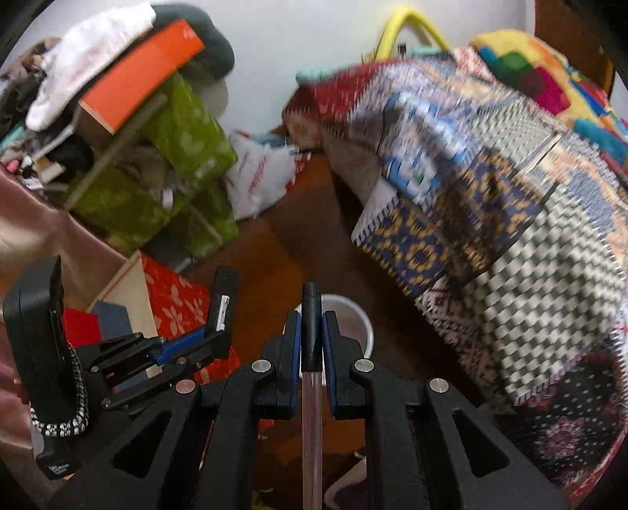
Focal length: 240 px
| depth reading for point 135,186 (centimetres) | 43.9 |
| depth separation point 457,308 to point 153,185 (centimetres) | 19.6 |
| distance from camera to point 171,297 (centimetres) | 54.8 |
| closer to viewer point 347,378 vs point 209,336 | point 347,378 |
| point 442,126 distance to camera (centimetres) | 22.6 |
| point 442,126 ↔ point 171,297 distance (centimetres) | 65.6 |
